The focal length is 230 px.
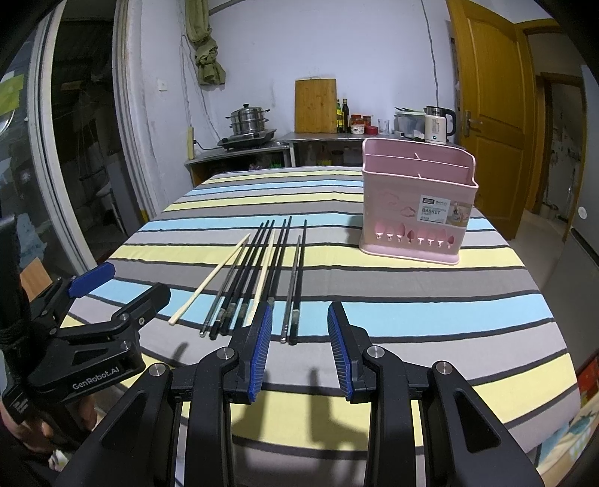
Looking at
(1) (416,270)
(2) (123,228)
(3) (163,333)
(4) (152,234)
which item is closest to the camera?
(3) (163,333)

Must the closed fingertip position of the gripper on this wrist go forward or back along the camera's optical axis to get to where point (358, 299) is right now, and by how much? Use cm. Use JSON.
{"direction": "forward", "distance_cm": 10.7}

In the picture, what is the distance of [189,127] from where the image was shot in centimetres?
131.1

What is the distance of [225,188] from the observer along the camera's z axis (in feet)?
2.025

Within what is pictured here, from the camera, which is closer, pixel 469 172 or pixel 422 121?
pixel 469 172

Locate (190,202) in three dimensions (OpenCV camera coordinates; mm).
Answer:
(-285, -132, 558)

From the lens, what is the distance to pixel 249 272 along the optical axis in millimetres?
294

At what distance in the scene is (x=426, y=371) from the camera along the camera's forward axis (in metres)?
0.069

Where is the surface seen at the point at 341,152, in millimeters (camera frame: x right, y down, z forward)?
(321, -731, 1571)

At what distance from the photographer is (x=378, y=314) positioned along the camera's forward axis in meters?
0.216

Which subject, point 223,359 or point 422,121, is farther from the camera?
point 422,121

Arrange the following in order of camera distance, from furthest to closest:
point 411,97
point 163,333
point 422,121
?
1. point 411,97
2. point 422,121
3. point 163,333

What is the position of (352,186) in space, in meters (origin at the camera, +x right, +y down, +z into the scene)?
(0.130, -0.157, 0.527)

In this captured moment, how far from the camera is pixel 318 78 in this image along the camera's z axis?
1.369 metres

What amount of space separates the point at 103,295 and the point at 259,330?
35.0cm

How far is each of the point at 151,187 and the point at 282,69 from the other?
4.236 ft

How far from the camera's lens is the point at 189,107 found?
4.312ft

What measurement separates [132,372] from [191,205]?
51.0cm

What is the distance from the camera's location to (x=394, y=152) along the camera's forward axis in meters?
0.294

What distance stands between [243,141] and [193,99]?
2.059 feet

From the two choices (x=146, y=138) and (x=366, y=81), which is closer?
(x=146, y=138)

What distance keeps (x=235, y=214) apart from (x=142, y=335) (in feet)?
0.996

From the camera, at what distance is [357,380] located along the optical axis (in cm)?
6.7

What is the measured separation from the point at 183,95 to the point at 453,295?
181.9 cm

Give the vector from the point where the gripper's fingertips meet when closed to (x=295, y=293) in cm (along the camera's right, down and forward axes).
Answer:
(-0.4, 1.0, 12.5)

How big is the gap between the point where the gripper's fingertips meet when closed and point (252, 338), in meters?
0.045

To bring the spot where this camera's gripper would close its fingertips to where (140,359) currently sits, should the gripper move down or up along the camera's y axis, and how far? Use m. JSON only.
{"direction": "down", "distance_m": 0.024}
